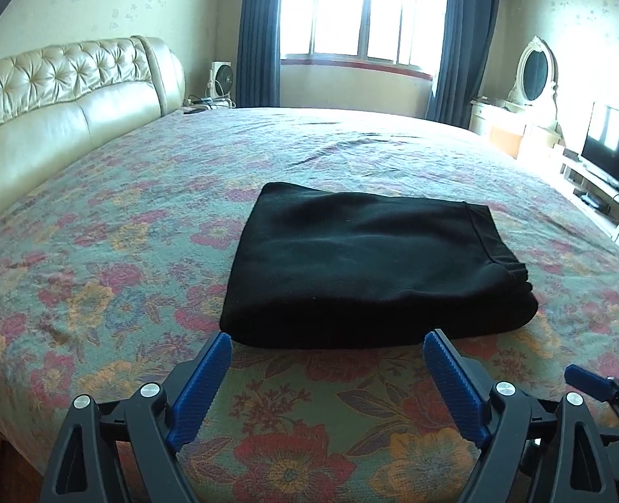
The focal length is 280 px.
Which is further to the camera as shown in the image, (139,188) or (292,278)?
(139,188)

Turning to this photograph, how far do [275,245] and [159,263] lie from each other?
159 millimetres

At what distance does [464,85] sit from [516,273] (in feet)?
10.50

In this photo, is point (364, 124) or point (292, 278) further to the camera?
point (364, 124)

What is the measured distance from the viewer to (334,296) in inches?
7.67

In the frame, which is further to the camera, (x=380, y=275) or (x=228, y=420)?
(x=380, y=275)

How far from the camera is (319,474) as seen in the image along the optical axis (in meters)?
0.13

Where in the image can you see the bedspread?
(103, 247)

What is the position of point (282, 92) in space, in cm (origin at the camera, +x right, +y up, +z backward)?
(-33.2, 181.5, -271.3)

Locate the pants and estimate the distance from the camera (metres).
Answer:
[371, 270], 0.225 metres

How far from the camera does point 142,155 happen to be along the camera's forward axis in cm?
68.7

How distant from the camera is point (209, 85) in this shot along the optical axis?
208.8 cm

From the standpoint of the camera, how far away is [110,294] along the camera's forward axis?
0.815 ft

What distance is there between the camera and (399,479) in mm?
125

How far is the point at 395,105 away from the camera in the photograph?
271.8cm

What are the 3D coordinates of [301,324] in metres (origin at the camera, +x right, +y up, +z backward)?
(-0.006, -0.054, -0.196)

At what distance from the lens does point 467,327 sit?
0.21 metres

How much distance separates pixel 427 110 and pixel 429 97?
0.16 metres

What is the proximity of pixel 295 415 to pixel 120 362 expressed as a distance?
0.16m
